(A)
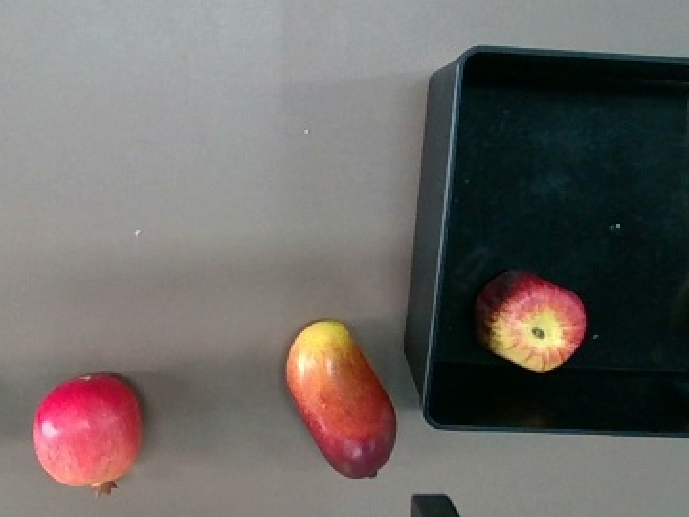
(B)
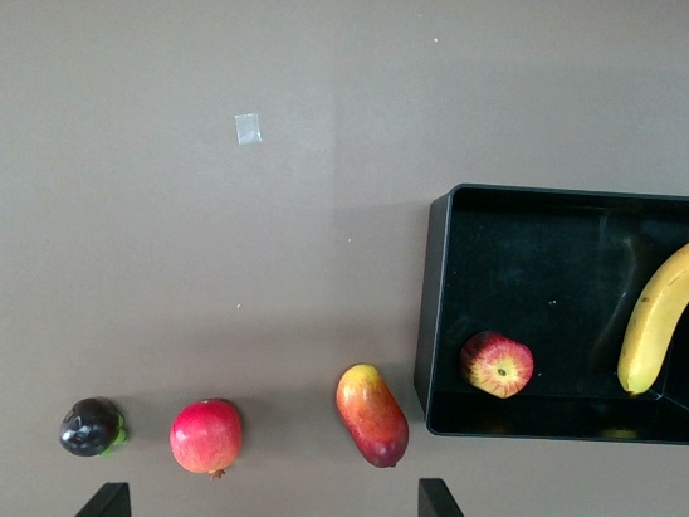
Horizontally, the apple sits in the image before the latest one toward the right.
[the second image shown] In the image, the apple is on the right.
